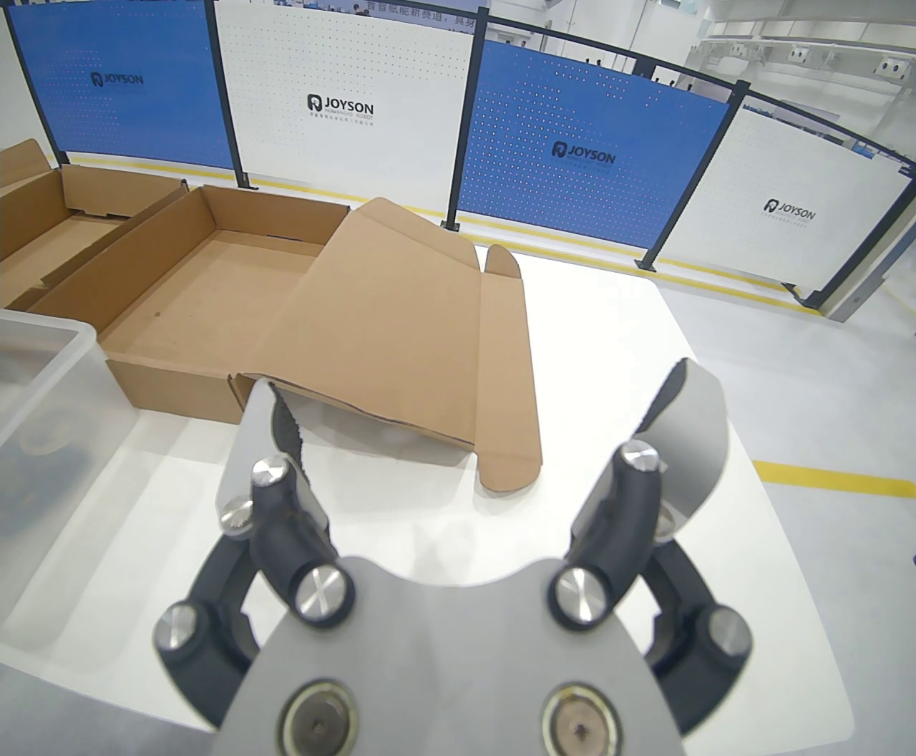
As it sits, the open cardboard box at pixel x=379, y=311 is 7 centimetres tall.
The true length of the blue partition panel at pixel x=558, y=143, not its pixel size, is 137 centimetres.
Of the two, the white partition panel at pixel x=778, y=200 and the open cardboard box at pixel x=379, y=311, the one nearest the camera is the open cardboard box.
